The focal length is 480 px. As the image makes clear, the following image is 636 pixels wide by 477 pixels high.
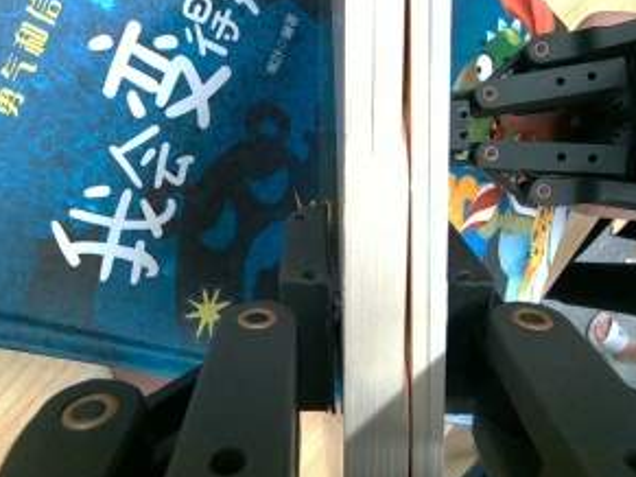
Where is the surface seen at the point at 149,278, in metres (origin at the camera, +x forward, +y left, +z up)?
(0.157, 0.056, -0.013)

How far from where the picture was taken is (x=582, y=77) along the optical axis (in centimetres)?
16.1

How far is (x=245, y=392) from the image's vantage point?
6.1 centimetres

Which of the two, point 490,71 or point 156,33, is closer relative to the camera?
point 156,33

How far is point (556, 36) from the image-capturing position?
0.533 ft

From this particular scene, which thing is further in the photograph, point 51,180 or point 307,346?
point 51,180

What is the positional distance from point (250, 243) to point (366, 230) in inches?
4.23

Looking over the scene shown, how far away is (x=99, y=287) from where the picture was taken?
0.489ft

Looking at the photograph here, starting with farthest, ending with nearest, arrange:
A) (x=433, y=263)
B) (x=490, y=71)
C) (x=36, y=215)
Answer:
1. (x=490, y=71)
2. (x=36, y=215)
3. (x=433, y=263)

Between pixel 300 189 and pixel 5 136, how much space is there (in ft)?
0.311

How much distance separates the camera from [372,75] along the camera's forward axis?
0.227 feet

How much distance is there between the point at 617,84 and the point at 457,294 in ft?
0.415

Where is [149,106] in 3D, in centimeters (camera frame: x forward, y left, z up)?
(14.8, 5.3, 4.1)

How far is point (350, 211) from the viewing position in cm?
7.1

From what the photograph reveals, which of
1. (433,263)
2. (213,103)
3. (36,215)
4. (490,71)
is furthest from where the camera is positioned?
(490,71)

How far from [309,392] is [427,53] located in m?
0.060

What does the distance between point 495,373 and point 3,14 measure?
0.484 feet

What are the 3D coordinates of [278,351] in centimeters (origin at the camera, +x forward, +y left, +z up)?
(6.9, 0.6, -1.6)

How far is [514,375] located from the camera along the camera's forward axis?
65 millimetres

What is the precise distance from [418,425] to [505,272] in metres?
0.199

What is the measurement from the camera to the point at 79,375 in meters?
0.177

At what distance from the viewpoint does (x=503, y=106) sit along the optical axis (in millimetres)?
168

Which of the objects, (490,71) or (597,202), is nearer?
(597,202)
